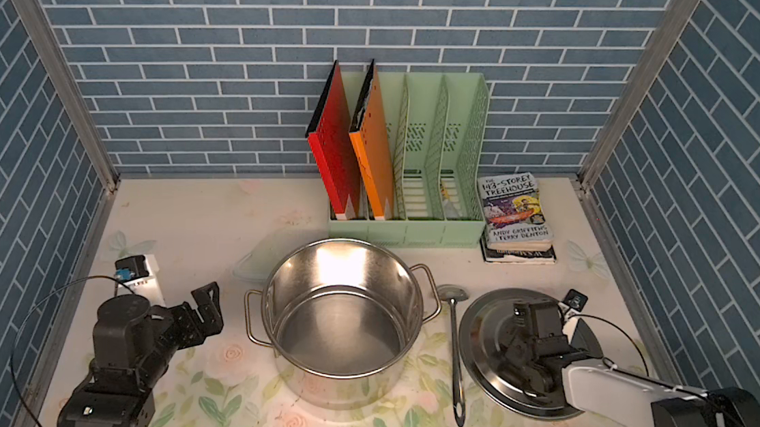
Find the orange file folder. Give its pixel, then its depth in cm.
(367, 129), 90.5 cm
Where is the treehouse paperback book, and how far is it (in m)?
(515, 221), 1.086 m
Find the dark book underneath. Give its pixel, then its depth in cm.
(548, 253), 106.8 cm
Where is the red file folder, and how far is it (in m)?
(329, 132), 0.902 m
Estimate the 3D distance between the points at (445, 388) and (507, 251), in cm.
33.7
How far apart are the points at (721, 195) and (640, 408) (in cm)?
52.7
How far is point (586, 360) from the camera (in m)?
0.67
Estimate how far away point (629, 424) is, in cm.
55.3
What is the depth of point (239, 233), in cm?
112.0
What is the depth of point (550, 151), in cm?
122.1
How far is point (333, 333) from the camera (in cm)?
97.5
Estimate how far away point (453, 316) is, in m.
0.95
